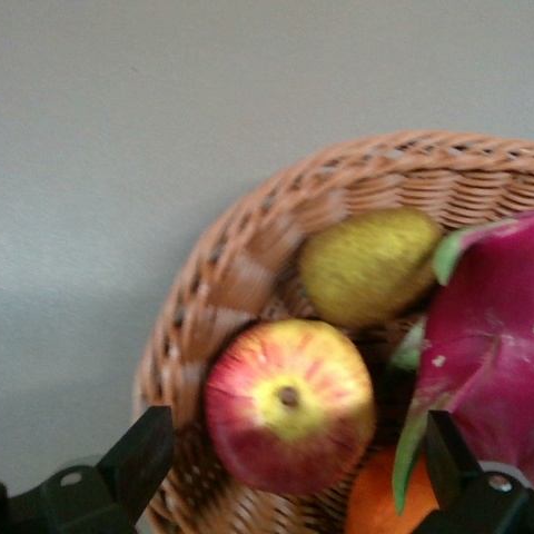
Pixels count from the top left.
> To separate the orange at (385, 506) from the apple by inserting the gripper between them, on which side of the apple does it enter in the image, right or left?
Right.
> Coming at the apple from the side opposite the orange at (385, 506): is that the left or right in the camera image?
Left.
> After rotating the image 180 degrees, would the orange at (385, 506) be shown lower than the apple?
No.
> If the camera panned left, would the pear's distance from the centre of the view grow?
Yes.
